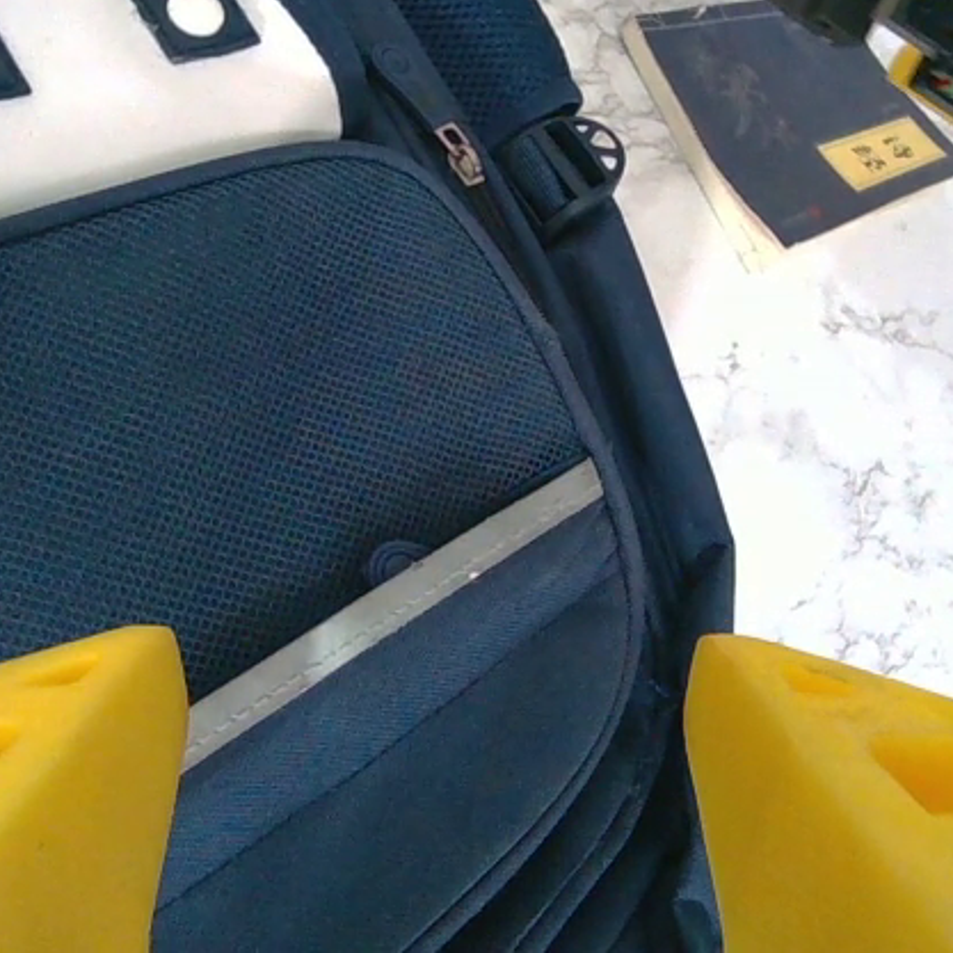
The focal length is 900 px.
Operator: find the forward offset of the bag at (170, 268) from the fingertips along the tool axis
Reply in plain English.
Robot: Roughly 10.7 centimeters.
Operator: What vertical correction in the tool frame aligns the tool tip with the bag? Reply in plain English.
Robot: Move 0.5 centimeters up.
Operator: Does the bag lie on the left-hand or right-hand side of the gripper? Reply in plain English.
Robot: Easy: left.
